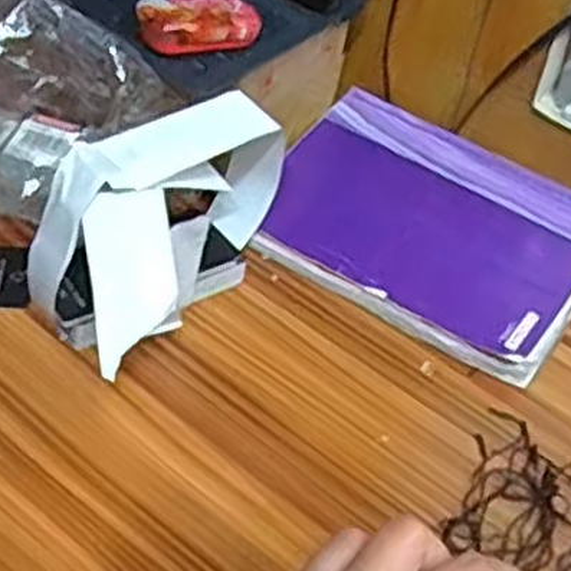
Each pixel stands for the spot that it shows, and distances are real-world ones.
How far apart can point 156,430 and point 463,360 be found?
0.579ft

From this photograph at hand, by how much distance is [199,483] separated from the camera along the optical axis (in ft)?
1.58

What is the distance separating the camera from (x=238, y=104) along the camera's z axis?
0.54 m

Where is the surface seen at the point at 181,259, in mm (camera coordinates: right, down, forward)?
(-55, -14, 507)

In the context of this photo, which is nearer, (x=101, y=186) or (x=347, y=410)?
(x=101, y=186)

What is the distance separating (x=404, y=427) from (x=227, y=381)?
9.7 cm

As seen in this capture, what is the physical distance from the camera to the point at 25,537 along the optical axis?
0.44 meters

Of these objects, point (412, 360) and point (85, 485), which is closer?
point (85, 485)

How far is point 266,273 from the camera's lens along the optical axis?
0.57 meters

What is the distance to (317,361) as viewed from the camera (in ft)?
1.78

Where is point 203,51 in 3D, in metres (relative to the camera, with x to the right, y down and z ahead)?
(-0.046, -0.131, 0.537)

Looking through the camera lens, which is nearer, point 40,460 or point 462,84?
point 40,460

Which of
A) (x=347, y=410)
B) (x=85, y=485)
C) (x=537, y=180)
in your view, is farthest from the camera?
(x=537, y=180)

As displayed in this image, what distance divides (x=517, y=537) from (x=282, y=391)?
0.456ft

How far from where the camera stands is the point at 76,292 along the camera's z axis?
506mm

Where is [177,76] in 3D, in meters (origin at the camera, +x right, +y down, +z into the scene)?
(-0.060, -0.117, 0.535)

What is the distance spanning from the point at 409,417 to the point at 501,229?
0.750 feet

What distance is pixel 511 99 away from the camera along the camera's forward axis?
2.036 feet

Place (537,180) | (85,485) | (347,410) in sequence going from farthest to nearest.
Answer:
(537,180), (347,410), (85,485)

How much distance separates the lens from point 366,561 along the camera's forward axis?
0.34 metres

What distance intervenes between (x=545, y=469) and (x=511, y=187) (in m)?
0.21

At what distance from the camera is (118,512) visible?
1.517 feet

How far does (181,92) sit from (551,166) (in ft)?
0.81
